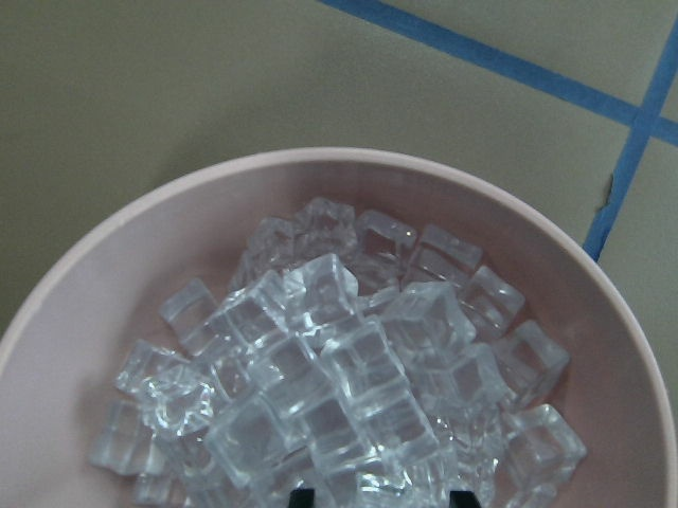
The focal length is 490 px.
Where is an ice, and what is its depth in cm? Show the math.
Location: (531, 360)
Edge pixels: (507, 336), (547, 394)
Apparent size = √((547 − 507)² + (394 − 336)²) = 70 px
Actual size ≈ 2.6 cm
Depth = focal length × actual size / apparent size = 490 × 2.6 / 70 = 18.2 cm
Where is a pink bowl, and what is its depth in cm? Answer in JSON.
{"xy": [69, 338], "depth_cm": 15.3}
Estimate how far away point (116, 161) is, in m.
0.222
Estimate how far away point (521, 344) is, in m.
0.176
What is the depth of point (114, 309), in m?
0.170
